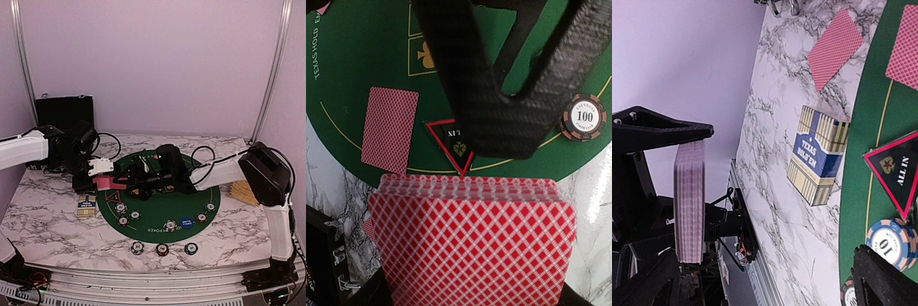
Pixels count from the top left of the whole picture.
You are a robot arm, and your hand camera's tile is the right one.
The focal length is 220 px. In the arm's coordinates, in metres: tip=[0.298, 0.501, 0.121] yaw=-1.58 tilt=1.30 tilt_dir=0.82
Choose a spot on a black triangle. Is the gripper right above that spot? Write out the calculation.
Black triangle: at (901, 164)
Spot straight below the gripper: (888, 238)
Offset right in the picture ~ 0.013 m
Offset up in the picture ~ 0.048 m
Picture right, in the arm's axes = (cos(yaw), sin(yaw)) = (cos(-1.58), sin(-1.58)) = (-0.009, -1.000)
Picture up, in the arm's axes = (-sin(yaw), cos(yaw)) = (1.000, -0.009)
Move = offset right * picture right + offset up * picture up = 0.013 * (-0.009, -1.000) + 0.048 * (1.000, -0.009) = (0.048, -0.013) m
Target = tip + move = (0.298, 0.501) + (0.048, -0.013) = (0.346, 0.488) m
Distance to move = sqrt(0.048**2 + (-0.013)**2) = 0.050 m
Lined up (within 0.02 m)? 0.050 >= 0.02, so no
